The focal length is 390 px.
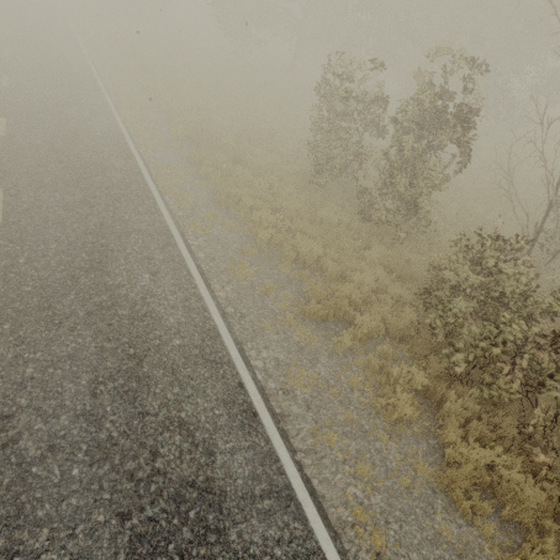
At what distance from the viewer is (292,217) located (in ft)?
39.3

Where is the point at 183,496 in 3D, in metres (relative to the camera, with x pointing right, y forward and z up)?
(-1.20, 4.72, -2.69)

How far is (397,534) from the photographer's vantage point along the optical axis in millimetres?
5161

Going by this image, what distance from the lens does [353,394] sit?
700 cm

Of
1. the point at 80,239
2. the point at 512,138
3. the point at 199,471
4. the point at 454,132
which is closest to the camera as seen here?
the point at 199,471

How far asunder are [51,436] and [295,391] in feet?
12.0

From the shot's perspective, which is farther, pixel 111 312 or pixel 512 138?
pixel 512 138

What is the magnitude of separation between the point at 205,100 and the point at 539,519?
19469 millimetres

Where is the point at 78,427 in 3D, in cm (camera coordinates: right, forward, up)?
(-268, 509, -197)

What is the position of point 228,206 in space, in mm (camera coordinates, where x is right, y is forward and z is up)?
(-1518, 11756, 2125)

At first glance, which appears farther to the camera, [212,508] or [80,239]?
[80,239]

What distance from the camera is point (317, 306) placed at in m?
8.44

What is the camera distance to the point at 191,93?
20202 millimetres

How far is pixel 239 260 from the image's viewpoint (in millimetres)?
9603

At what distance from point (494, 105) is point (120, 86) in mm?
21147

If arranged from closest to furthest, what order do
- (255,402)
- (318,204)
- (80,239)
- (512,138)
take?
1. (255,402)
2. (80,239)
3. (318,204)
4. (512,138)

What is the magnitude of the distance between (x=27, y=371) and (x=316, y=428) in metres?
4.36

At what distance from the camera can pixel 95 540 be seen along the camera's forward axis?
13.5ft

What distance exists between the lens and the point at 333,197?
13.5 m

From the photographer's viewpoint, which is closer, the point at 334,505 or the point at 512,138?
the point at 334,505

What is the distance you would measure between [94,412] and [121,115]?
13.8 meters

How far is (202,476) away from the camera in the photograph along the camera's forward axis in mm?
4981

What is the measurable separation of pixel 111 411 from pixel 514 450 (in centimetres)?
655
